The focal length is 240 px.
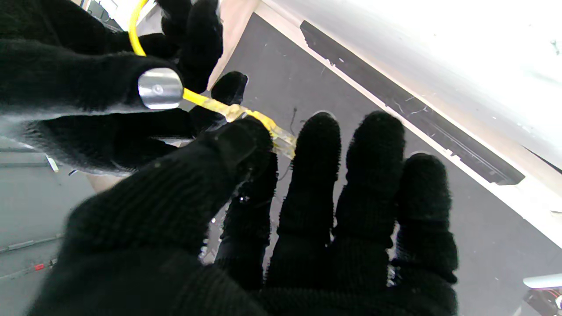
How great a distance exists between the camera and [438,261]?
9.1cm

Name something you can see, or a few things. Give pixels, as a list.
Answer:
- clear plug (281, 138)

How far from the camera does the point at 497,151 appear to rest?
1.528 feet

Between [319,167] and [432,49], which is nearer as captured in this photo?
[319,167]

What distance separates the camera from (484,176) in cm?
47.9

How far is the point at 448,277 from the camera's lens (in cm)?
9.1

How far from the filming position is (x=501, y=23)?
0.621ft

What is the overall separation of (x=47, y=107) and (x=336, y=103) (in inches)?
23.17

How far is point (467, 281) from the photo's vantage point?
0.500m

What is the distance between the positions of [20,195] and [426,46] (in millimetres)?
2963

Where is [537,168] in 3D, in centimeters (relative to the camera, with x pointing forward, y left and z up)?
(43.8, -48.1, -1.6)

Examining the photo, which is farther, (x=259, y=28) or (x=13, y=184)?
(x=13, y=184)

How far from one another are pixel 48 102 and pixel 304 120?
23.46 inches

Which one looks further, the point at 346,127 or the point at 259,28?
the point at 259,28

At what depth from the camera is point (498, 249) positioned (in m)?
0.476

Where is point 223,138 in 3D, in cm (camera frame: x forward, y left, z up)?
(7.3, 1.7, 0.7)

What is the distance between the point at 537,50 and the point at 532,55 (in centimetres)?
1.1

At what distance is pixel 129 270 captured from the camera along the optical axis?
4.7cm
